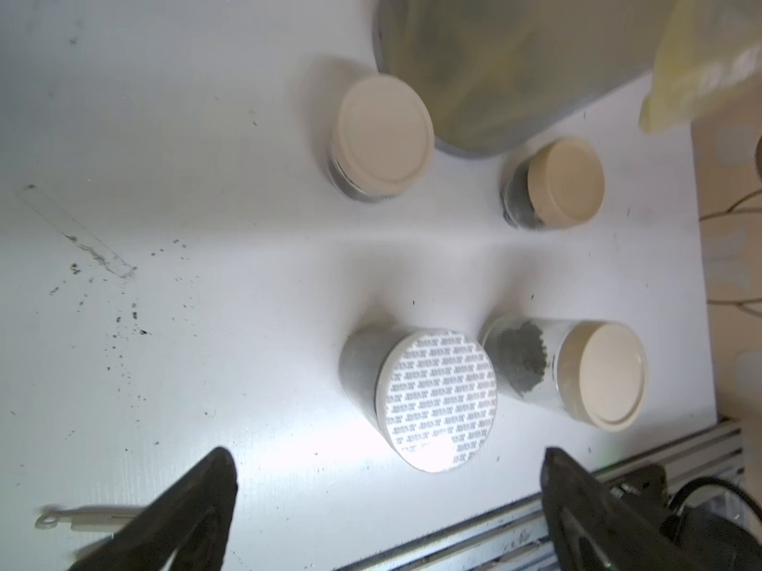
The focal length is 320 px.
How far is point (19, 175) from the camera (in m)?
0.225
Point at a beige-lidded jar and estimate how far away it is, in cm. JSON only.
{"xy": [382, 141], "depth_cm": 23.9}
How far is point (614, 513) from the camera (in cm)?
6.9
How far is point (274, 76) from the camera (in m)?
0.289
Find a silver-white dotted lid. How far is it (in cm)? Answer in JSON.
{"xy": [436, 399], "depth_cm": 19.8}
